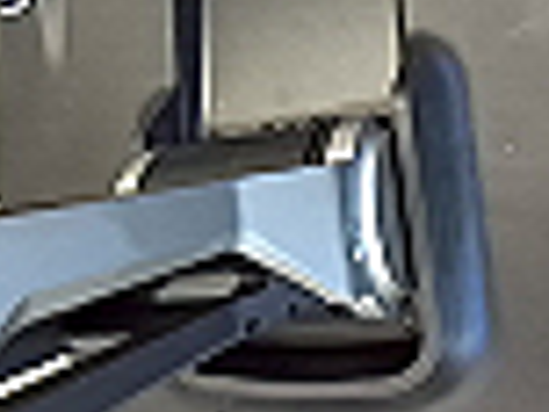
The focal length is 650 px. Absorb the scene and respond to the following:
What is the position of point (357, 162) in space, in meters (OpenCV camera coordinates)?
(0.046, -0.024, 0.354)

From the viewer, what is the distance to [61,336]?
0.306m

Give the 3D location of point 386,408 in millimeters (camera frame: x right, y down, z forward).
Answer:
(70, 125, 412)

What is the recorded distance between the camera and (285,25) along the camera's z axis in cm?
52.1

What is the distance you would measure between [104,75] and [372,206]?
1.032ft

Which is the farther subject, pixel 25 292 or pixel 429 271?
pixel 429 271

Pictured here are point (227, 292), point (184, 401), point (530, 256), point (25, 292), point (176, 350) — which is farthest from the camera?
point (184, 401)

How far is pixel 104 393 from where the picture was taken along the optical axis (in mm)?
229

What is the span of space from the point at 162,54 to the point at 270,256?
29.0 centimetres

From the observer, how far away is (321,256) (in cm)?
32.7

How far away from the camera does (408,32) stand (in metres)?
0.418

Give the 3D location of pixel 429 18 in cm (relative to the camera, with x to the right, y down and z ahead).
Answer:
(10.1, -12.3, 41.0)

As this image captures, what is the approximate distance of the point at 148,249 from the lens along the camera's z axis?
0.781ft

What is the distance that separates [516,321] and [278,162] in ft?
0.546

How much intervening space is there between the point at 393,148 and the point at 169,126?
0.719 feet

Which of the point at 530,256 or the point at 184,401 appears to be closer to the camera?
the point at 530,256

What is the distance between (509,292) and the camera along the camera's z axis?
377 millimetres

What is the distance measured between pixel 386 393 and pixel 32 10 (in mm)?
460

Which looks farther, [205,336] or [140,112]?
[140,112]

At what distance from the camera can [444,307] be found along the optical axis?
0.381m

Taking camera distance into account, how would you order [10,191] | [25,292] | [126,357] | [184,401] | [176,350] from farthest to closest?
[10,191] > [184,401] > [176,350] > [126,357] > [25,292]

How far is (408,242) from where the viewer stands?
37.9cm
